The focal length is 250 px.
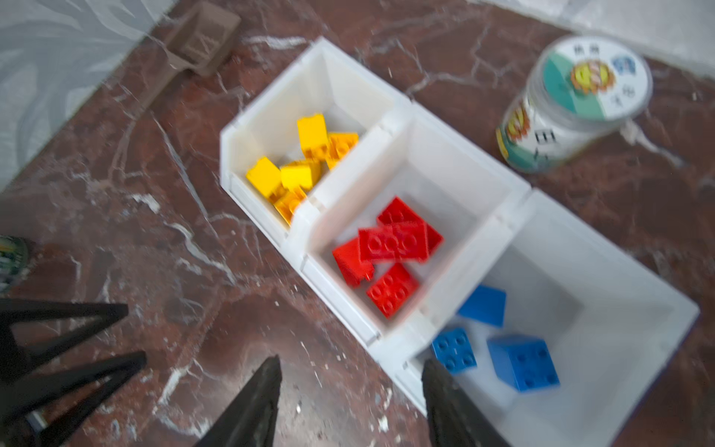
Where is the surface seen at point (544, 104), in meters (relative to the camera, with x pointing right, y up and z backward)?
(0.166, 0.095, -0.213)

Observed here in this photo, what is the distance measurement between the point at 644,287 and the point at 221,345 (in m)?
0.365

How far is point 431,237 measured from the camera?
24.7 centimetres

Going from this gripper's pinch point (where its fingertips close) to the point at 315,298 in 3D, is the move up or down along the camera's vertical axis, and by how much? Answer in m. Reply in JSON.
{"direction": "down", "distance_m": 0.025}

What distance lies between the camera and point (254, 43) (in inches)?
14.90

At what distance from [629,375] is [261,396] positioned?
22.7 centimetres

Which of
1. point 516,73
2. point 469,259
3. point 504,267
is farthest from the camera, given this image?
point 516,73

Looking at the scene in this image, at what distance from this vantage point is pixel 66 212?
1.115 feet

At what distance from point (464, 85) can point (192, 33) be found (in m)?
0.414

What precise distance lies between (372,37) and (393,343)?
0.368 metres

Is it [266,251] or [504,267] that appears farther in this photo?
[266,251]

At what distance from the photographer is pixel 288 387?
0.253m

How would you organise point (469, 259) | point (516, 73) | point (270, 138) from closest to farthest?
1. point (469, 259)
2. point (270, 138)
3. point (516, 73)

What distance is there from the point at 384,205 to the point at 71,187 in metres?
0.435

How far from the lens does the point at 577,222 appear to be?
185mm

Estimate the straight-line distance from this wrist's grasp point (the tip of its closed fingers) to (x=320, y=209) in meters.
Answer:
0.136

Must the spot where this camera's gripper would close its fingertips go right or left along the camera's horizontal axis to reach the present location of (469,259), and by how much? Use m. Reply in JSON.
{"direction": "right", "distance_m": 0.089}

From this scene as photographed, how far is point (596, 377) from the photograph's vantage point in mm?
177

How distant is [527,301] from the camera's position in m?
0.244

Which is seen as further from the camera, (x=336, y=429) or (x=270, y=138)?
(x=270, y=138)

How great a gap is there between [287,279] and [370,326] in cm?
11.2

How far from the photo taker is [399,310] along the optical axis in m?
0.243

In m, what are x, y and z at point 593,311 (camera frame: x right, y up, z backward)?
(0.218, -0.072, -0.223)

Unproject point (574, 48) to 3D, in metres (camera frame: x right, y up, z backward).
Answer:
(0.193, 0.140, -0.214)

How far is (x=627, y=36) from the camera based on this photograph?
31.9cm

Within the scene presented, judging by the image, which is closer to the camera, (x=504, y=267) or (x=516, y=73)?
(x=504, y=267)

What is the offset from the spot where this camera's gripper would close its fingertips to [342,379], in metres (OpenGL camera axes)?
(-0.008, -0.093, -0.154)
